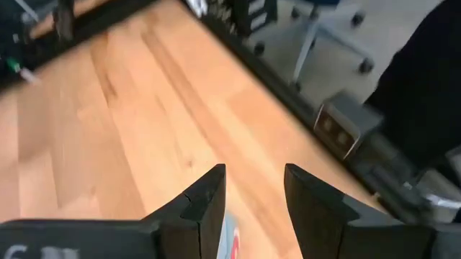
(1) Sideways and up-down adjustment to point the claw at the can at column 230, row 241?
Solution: Left: 0.5 in, down: 4.5 in
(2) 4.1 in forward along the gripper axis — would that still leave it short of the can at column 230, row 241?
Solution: No
